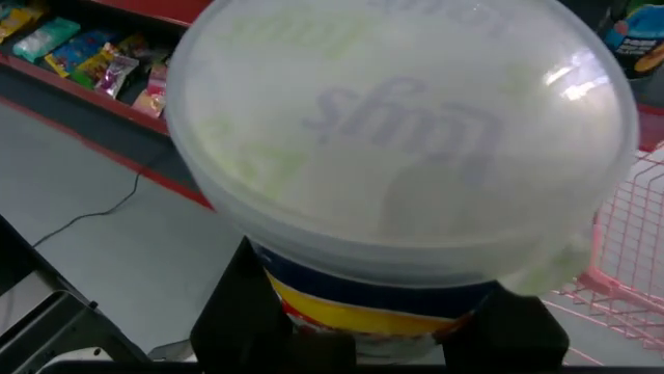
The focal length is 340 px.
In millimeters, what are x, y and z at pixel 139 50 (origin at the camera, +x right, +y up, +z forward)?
(-641, 464, 1141)

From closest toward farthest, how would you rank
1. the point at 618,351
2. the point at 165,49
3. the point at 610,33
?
the point at 610,33 → the point at 618,351 → the point at 165,49

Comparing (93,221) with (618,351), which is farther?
(93,221)

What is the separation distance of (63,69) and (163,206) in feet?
1.905

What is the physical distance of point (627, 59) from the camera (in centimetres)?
31.1

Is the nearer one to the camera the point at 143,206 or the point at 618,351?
the point at 618,351

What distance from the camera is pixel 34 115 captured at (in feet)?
5.528

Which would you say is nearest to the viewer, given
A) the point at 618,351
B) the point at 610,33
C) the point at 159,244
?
the point at 610,33

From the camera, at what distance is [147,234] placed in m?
1.380

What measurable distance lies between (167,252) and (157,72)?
0.690 meters

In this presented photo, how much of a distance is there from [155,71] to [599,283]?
1.145 metres

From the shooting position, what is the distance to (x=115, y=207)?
1447mm

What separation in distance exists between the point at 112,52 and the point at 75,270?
85.7 cm

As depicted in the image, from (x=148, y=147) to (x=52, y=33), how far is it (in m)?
0.485

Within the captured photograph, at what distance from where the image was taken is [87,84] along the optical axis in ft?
3.527

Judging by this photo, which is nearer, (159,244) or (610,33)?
(610,33)

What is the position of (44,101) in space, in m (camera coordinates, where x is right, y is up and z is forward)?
(-1.396, 0.428, 1.661)

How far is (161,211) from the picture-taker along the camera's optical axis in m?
1.408

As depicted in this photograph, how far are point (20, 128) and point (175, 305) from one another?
131.1 centimetres

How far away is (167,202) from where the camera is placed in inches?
55.82

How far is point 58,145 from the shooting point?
1.619 meters

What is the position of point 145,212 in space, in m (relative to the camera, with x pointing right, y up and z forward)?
(-0.767, -0.097, 1.417)

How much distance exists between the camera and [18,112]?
5.753 ft
